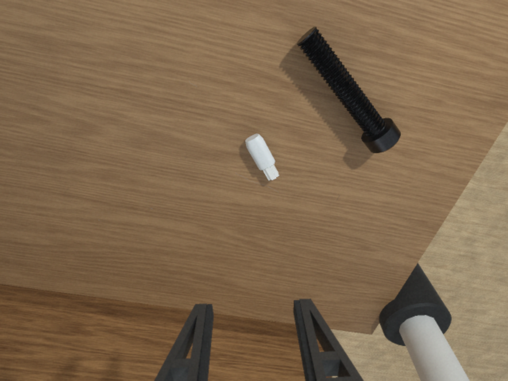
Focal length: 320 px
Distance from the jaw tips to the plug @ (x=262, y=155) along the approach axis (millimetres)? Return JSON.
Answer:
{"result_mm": 192}
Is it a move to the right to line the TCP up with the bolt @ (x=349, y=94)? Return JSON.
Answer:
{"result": true}
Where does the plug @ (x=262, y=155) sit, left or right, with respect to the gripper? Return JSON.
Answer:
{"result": "right"}
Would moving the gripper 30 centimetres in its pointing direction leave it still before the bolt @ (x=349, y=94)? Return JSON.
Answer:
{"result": false}
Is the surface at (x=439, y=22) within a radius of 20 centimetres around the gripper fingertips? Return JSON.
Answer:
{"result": false}
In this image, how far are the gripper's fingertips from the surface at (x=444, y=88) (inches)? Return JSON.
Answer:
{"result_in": 10.7}
